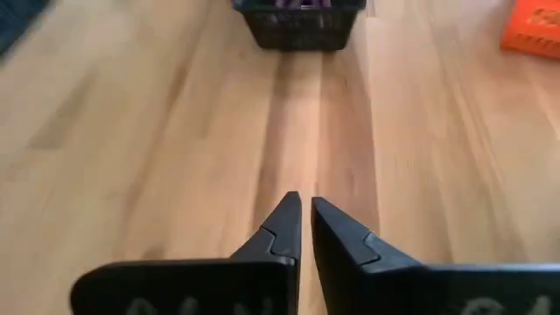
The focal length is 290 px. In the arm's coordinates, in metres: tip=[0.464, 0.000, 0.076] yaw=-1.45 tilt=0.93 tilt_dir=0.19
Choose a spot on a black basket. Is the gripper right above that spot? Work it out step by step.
Black basket: pixel (306, 27)
Where the gripper would land: (314, 259)
Gap right in the picture ≈ 0.002 m
Gap up in the picture ≈ 0.189 m
Picture right, in the arm's axes = (cos(yaw), sin(yaw)) = (cos(-1.45), sin(-1.45)) = (0.121, -0.993)
Picture up, in the arm's axes = (-sin(yaw), cos(yaw)) = (0.993, 0.121)
Move = gap right * picture right + gap up * picture up = 0.002 * (0.121, -0.993) + 0.189 * (0.993, 0.121) = (0.188, 0.021) m
New position = tip + move = (0.464, 0.000) + (0.188, 0.021) = (0.652, 0.021) m
Length of the move = sqrt(0.188^2 + 0.021^2) = 0.189 m
Lined up (within 0.02 m)? 0.189 >= 0.02, so no
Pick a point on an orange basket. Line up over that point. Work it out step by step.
Orange basket: pixel (531, 35)
Where the gripper would land: (314, 259)
Gap right in the picture ≈ 0.189 m
Gap up in the picture ≈ 0.172 m
Picture right, in the arm's axes = (cos(yaw), sin(yaw)) = (cos(-1.45), sin(-1.45)) = (0.121, -0.993)
Picture up, in the arm's axes = (-sin(yaw), cos(yaw)) = (0.993, 0.121)
Move = gap right * picture right + gap up * picture up = 0.189 * (0.121, -0.993) + 0.172 * (0.993, 0.121) = (0.194, -0.167) m
New position = tip + move = (0.464, 0.000) + (0.194, -0.167) = (0.658, -0.167) m
Length of the move = sqrt(0.194^2 + (-0.167)^2) = 0.256 m
Lined up before the move (within 0.02 m)? 0.256 >= 0.02, so no
